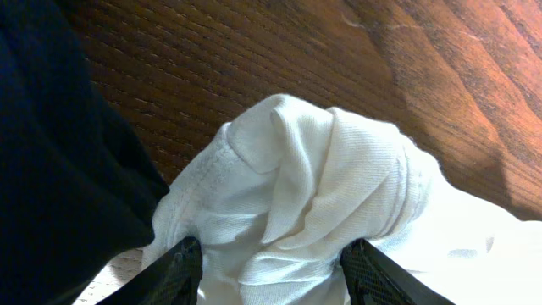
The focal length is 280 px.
Prompt: Work out how far pixel (300, 252) is from the camera's viewpoint.
Response: ~3.3 inches.

Prompt: Would you say pixel (361, 174) sits under 2 inches away from the camera? Write 1 for yes and 0 for no.
Response: 0

Prompt: How far are pixel (230, 90) and pixel (400, 153) from each other?
Response: ~2.1 inches.

Prompt: How far back from the lens is pixel (400, 153)?
Response: ~3.0 inches.

Prompt: Now find how far pixel (347, 100) is from pixel (339, 222).
Response: ~1.7 inches.

Prompt: From where this photo was taken, how far away is pixel (339, 222)?
Response: ~3.1 inches.

